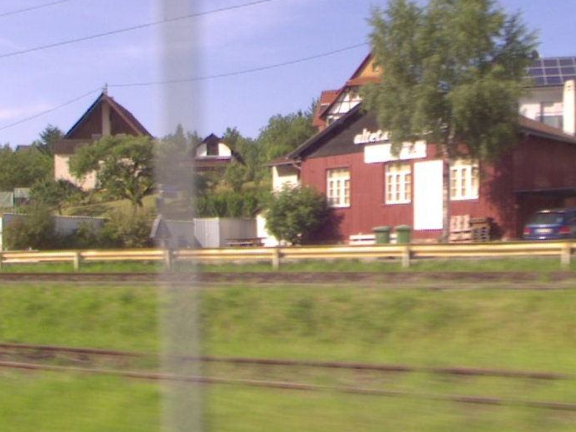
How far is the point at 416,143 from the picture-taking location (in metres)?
33.9

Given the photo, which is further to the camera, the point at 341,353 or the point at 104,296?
the point at 104,296

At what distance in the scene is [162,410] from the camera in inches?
242

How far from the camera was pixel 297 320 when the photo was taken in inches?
491

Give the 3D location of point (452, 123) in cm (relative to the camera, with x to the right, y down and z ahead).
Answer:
(632, -336, 3103)

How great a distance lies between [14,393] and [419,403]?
3512 mm

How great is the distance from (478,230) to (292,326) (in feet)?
78.8

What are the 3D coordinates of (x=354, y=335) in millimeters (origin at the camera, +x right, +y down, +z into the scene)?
(948, 1622, 11397)

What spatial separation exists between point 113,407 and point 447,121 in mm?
28558

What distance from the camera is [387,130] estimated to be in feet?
107

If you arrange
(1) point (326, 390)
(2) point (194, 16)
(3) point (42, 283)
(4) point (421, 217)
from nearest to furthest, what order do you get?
(2) point (194, 16) < (1) point (326, 390) < (3) point (42, 283) < (4) point (421, 217)

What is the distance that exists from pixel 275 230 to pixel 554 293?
101ft

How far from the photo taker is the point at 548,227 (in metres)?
27.3

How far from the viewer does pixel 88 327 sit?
46.7 feet

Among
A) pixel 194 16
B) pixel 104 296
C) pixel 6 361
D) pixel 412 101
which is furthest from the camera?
pixel 412 101

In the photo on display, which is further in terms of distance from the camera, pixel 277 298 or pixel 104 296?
pixel 104 296

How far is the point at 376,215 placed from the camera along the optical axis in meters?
40.0

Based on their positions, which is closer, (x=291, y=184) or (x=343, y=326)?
(x=343, y=326)

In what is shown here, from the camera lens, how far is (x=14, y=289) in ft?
56.1

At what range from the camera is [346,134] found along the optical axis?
136 feet

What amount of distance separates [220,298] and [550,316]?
223 inches

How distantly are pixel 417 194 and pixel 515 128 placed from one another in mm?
6693

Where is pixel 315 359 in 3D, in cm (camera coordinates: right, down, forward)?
(34, 170, 993)
